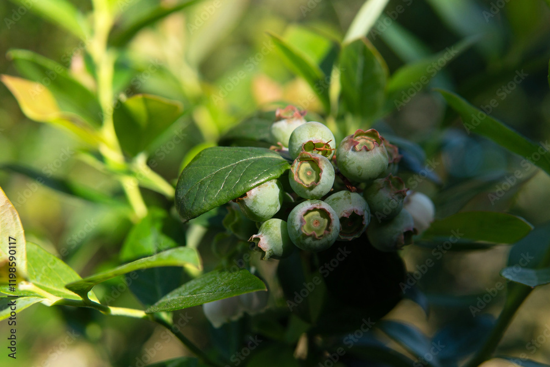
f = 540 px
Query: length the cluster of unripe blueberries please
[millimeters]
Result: 43 millimeters
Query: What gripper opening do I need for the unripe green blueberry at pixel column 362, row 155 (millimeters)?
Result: 11 millimeters
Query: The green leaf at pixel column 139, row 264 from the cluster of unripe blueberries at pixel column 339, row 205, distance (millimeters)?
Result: 43 millimeters
